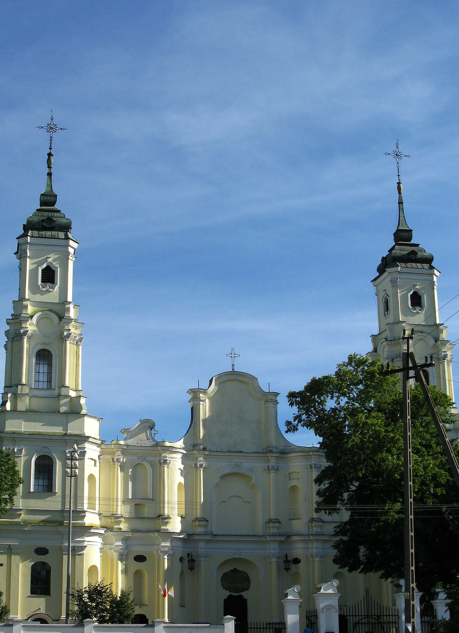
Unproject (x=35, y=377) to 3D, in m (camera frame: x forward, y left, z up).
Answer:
(50.16, 10.56, -3.35)

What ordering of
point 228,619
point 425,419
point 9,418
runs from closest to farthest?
1. point 228,619
2. point 425,419
3. point 9,418

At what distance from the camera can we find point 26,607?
45393 millimetres

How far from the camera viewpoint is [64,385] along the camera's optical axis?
4985 cm

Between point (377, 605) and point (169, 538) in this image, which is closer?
point (377, 605)

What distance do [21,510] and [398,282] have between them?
2576cm

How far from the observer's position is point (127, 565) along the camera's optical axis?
49907 mm

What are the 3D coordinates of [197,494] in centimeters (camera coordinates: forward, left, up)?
(5247, 184, -1018)

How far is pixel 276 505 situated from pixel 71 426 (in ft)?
42.8

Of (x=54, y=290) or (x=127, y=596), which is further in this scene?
(x=54, y=290)

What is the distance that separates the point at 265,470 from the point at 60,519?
12793mm

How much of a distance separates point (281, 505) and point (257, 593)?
5131mm

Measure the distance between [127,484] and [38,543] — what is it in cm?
655

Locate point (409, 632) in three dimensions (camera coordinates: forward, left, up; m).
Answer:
(25.89, -5.08, -8.93)

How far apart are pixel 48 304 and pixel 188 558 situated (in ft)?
53.1

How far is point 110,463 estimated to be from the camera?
5133 cm

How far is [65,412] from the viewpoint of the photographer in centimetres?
4895

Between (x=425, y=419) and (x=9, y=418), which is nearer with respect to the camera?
(x=425, y=419)

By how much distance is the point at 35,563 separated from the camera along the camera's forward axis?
46.4 m

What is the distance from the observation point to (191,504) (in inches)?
2062

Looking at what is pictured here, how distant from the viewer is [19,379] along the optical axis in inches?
1951

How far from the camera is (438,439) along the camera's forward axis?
3892 cm

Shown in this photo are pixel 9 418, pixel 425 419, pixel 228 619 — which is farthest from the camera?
pixel 9 418
